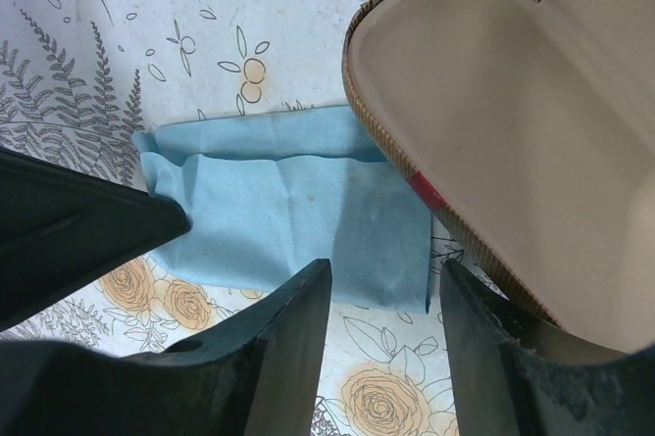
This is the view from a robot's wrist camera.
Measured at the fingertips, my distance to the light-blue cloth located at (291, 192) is 4.8 cm.
